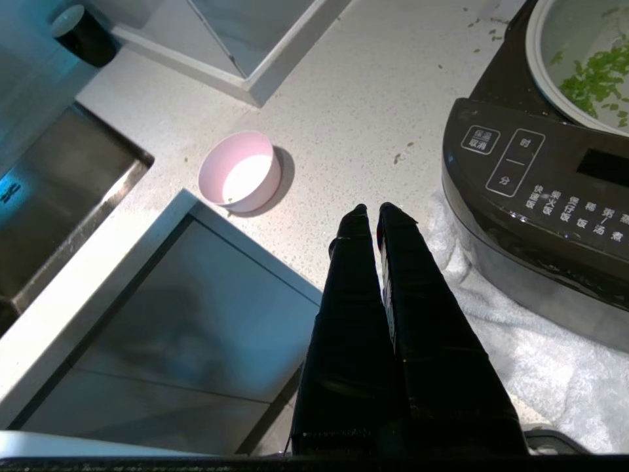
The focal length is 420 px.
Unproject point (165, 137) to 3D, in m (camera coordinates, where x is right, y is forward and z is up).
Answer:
(-0.257, 0.755, 0.171)

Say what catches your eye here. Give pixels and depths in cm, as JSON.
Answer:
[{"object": "rice cooker", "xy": [601, 217], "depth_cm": 21.8}]

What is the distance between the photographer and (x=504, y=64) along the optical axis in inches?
12.98

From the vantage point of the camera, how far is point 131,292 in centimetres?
70.9

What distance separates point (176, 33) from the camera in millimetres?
689

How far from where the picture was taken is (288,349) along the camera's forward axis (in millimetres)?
1172

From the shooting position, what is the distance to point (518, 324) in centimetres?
37.2

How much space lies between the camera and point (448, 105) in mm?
539

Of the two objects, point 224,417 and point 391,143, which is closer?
point 391,143

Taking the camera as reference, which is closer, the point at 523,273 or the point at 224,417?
the point at 523,273

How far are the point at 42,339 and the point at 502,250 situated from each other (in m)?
0.668

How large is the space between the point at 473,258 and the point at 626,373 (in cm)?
15.5

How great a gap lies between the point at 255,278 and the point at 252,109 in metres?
0.378

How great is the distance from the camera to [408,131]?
546 millimetres

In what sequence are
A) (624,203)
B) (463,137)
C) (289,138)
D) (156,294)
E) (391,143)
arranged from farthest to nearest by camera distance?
(156,294), (289,138), (391,143), (463,137), (624,203)

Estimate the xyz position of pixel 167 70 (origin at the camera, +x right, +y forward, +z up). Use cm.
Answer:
(-28.4, 84.6, 32.2)

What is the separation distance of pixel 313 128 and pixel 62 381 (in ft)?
1.846

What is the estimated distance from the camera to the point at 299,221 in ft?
1.826
